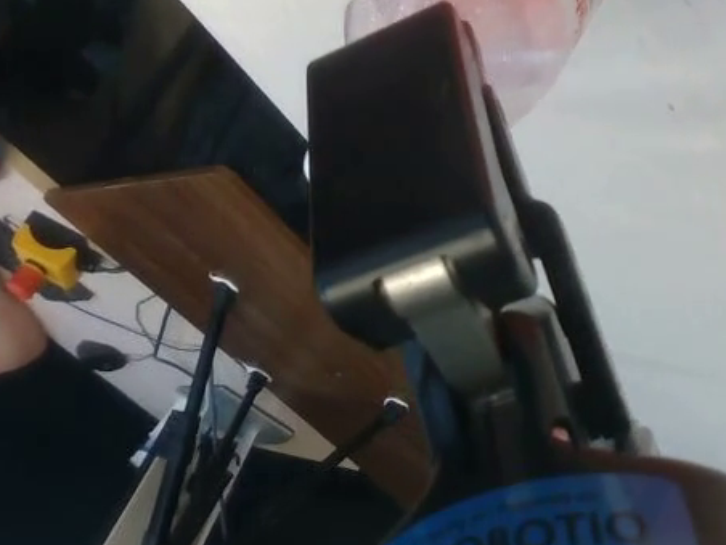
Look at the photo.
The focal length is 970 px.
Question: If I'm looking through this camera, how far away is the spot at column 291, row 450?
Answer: 174.2 cm

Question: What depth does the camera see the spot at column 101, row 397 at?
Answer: 220.7 cm

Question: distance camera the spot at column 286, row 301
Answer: 111.1 cm

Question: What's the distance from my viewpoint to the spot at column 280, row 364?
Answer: 131.1 cm

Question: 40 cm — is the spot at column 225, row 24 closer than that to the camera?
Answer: no

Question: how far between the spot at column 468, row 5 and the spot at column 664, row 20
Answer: 24.3 cm

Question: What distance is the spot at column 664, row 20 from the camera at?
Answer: 47.3 cm

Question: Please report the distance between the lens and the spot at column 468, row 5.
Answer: 26.5 cm

